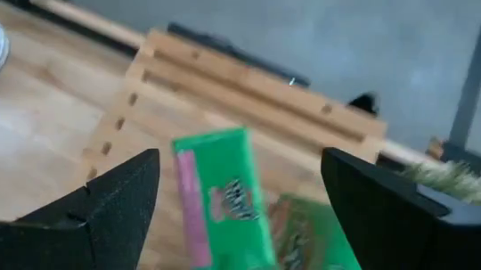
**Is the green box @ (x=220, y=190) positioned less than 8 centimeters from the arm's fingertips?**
yes

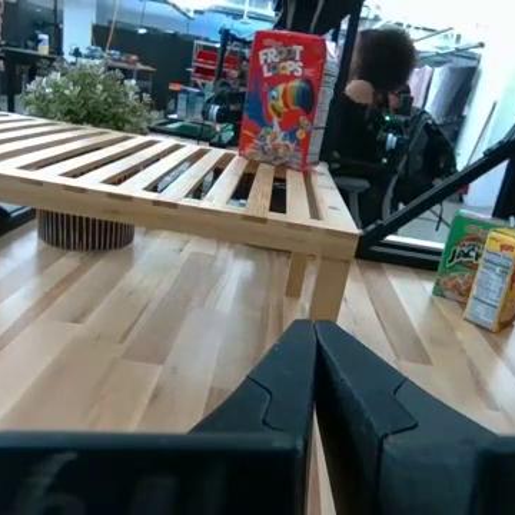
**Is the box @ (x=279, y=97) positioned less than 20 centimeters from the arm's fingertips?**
no

